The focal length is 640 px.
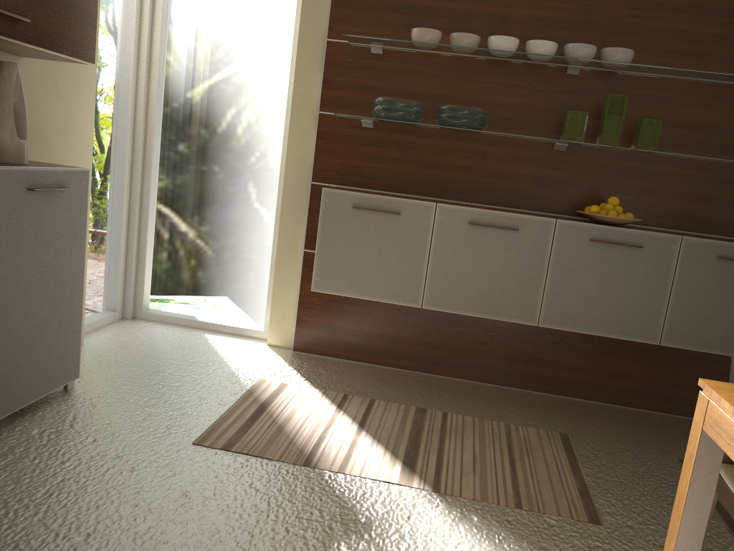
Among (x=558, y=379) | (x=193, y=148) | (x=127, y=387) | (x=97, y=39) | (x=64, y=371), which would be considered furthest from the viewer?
(x=193, y=148)

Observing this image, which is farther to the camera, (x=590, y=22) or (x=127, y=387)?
(x=590, y=22)

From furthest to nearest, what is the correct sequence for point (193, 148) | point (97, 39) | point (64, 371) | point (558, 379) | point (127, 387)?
point (193, 148) → point (558, 379) → point (97, 39) → point (127, 387) → point (64, 371)

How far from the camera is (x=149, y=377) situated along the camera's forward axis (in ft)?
10.6

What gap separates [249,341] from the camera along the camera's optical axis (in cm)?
402

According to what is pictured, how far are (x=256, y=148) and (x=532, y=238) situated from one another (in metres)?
1.77

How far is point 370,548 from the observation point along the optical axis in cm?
202

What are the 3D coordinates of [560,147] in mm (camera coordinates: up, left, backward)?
(702, -1064, -3487)

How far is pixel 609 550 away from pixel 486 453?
0.73 metres

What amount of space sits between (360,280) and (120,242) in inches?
64.9

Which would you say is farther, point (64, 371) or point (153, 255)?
point (153, 255)

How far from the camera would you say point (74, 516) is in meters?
1.98

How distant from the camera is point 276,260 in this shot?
390 cm

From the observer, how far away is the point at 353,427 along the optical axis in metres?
2.92

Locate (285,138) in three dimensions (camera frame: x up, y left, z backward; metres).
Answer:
(0.83, 0.50, -3.88)

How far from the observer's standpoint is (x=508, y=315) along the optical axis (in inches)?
132

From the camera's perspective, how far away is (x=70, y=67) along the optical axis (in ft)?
10.2

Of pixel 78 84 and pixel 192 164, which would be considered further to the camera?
pixel 192 164

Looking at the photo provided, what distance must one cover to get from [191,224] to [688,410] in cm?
319

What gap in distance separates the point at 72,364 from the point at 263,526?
4.45ft

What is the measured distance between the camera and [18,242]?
2.40 m

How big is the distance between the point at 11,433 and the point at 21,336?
373mm

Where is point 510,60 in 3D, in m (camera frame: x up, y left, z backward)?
(1.16, -0.78, -3.45)
